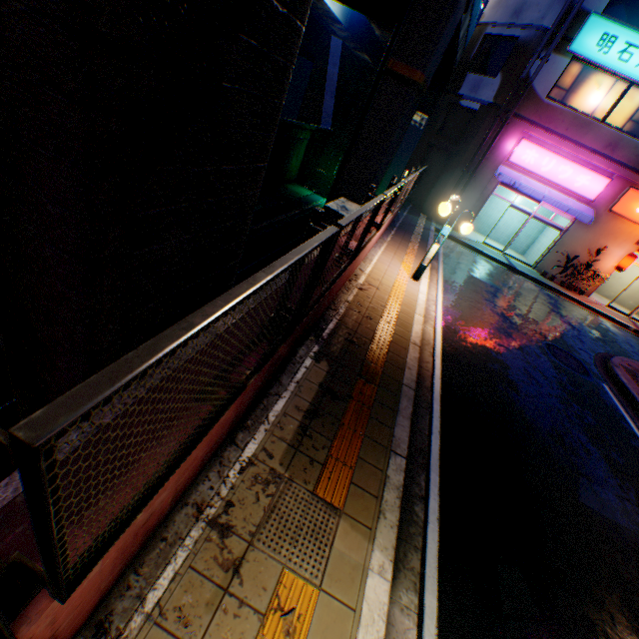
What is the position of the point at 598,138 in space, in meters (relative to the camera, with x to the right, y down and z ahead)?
(12.76, -8.29, 14.61)

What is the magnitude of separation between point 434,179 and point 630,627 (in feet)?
62.2

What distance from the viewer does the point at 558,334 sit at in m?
11.1

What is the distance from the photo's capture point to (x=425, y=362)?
6.33m

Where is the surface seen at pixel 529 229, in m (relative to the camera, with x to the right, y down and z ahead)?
(13.06, -5.62, 19.86)

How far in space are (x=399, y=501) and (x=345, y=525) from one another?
2.47 ft

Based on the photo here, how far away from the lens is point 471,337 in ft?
26.7

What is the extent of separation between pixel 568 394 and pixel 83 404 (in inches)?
381

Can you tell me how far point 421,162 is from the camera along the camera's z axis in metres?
19.2

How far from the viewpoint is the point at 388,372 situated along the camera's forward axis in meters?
5.26

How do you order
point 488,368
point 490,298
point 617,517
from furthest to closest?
point 490,298 → point 488,368 → point 617,517

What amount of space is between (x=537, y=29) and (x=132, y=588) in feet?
70.0

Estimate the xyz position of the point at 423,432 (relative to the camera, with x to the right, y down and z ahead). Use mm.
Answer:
(1558, 1692, 4770)

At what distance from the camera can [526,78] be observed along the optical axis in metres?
14.5

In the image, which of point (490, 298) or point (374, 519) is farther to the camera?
point (490, 298)

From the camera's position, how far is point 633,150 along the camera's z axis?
14.4m

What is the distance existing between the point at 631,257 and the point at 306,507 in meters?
20.5

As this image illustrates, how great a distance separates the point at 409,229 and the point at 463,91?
9.00 m

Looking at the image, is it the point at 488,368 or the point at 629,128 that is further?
the point at 629,128

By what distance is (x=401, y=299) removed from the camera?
7.83 m

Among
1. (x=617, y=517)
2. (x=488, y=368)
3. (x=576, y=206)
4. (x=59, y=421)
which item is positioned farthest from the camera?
(x=576, y=206)

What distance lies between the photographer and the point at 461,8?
40.1ft

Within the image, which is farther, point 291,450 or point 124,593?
point 291,450
